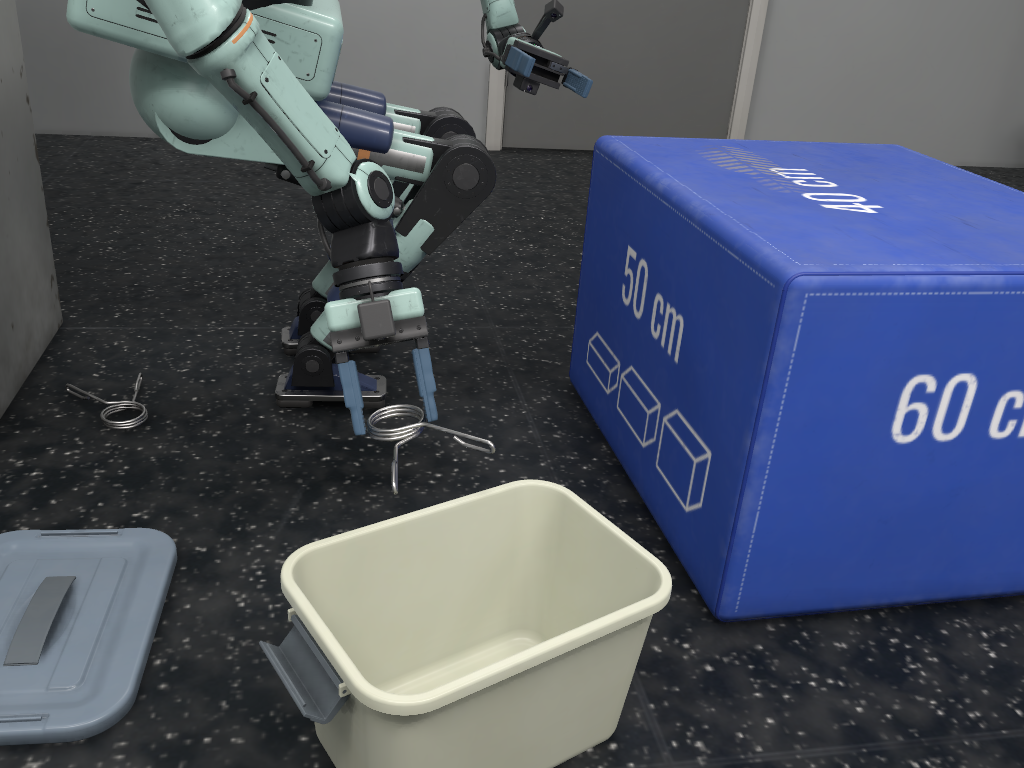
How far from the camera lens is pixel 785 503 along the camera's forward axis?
936 millimetres

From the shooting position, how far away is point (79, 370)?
1.43m

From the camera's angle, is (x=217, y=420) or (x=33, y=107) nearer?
(x=217, y=420)

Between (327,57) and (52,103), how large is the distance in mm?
2097

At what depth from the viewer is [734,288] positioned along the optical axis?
924 millimetres

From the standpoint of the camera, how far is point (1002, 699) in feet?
3.05

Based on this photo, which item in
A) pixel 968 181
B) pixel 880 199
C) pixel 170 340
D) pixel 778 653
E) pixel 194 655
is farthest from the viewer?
pixel 170 340

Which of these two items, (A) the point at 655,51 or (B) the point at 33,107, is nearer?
(B) the point at 33,107

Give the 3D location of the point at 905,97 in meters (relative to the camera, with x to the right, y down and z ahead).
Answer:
(1.378, -1.003, 3.261)

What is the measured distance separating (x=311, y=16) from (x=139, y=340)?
695mm

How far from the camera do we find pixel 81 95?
9.177ft

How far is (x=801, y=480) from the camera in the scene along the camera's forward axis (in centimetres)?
92.7

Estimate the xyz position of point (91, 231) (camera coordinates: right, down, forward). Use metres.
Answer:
(-0.916, -0.332, 2.030)

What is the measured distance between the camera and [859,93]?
3.23m

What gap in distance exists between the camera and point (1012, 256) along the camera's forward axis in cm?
91.7

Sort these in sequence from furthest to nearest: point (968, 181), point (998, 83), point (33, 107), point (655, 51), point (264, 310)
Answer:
point (998, 83) > point (655, 51) > point (33, 107) > point (264, 310) > point (968, 181)

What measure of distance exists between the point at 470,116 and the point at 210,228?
118.7 cm

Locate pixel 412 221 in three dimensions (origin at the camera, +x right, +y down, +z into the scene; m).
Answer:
(-0.135, -0.220, 1.261)

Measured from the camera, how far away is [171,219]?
2.15 m

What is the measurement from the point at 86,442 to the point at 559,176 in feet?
6.10

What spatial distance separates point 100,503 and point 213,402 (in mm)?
280

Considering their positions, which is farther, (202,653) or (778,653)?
(778,653)

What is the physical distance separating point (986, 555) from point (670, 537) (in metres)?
0.35
